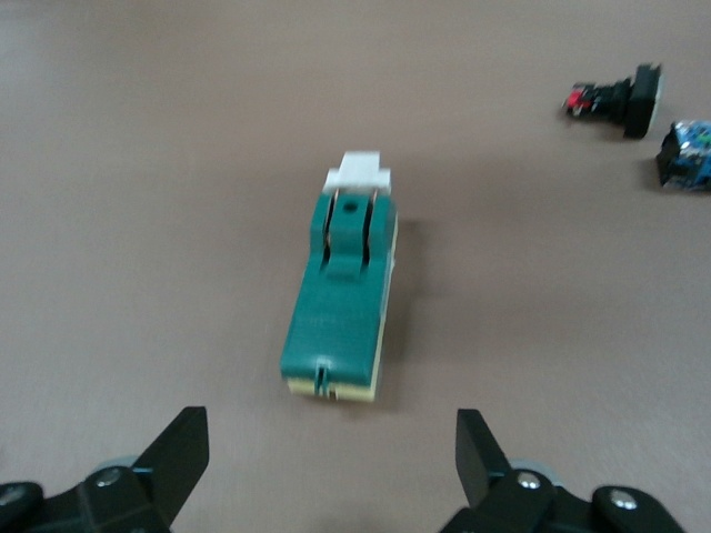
<question>Next: the spot at pixel (256, 244) or the spot at pixel (671, 30), which is closer to the camera?</question>
<answer>the spot at pixel (256, 244)</answer>
<question>camera to the spot at pixel (588, 440) distance pls</question>
<answer>roughly 195 millimetres</answer>
<question>how far between the spot at pixel (671, 30) and the spot at pixel (46, 32)</question>
<answer>roughly 726 millimetres</answer>
